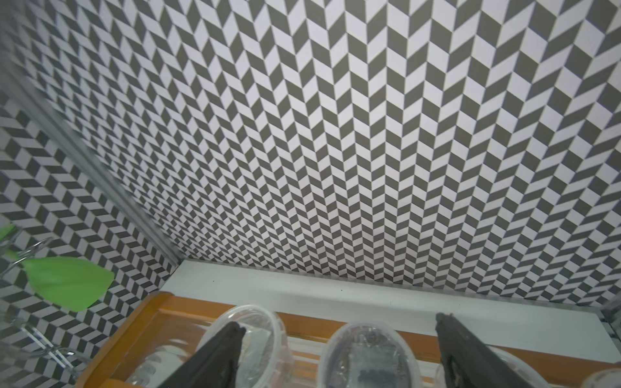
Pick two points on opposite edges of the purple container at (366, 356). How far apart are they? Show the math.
Real size ≈ 6.4 cm
Edges: (321, 355), (414, 355)
Apparent size = 414 − 321 = 93 px
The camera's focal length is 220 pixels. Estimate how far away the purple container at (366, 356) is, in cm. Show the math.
Distance = focal length × real size ÷ apparent size = 220 × 6.4 ÷ 93 = 15.1 cm
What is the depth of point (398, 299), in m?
0.512
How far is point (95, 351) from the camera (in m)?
0.554
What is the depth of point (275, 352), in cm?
16.0
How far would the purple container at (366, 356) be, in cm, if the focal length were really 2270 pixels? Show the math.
Distance = focal length × real size ÷ apparent size = 2270 × 6.4 ÷ 93 = 156.2 cm
